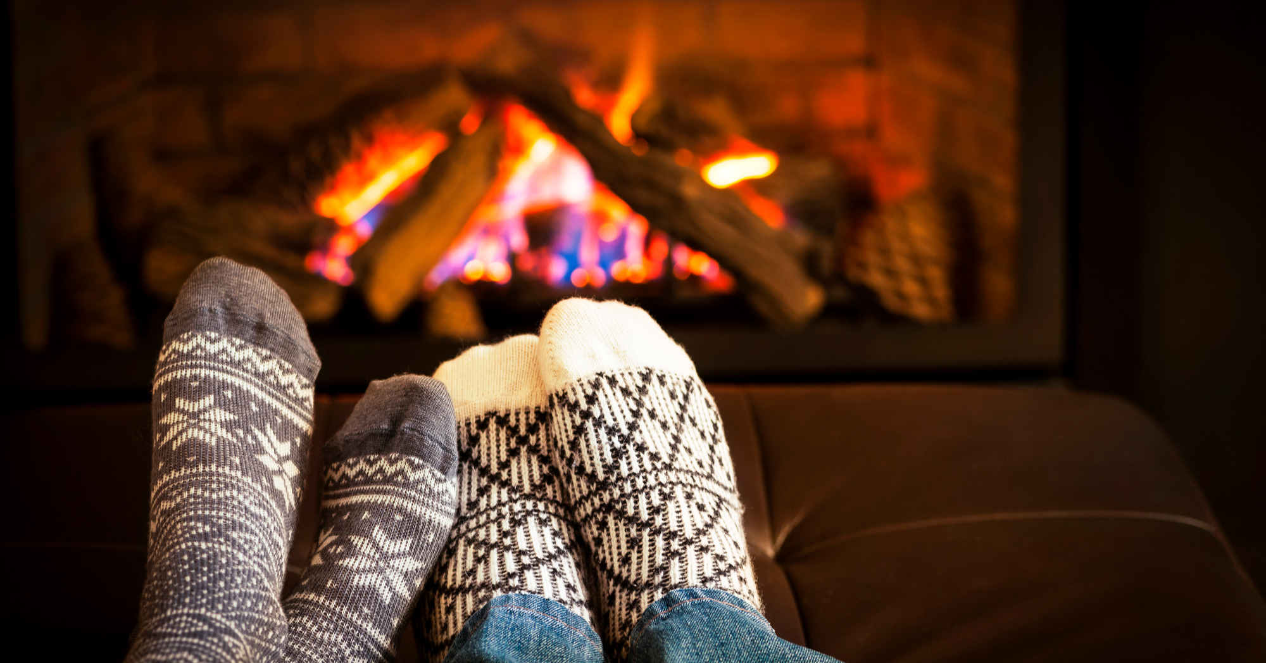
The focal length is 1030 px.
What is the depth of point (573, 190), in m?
1.165
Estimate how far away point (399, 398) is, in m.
0.687
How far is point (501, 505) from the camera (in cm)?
68.9
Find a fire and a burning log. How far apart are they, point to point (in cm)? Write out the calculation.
Fire: at (543, 199), depth ≈ 116.1 cm
Burning log: at (662, 189), depth ≈ 106.9 cm
Offset across the image ≈ 13.2 cm
Depth offset = 116.1 - 106.9 = 9.2 cm
Distance = sqrt(offset across the image^2 + depth offset^2) = sqrt(13.2^2 + 9.2^2) = 16.1 cm
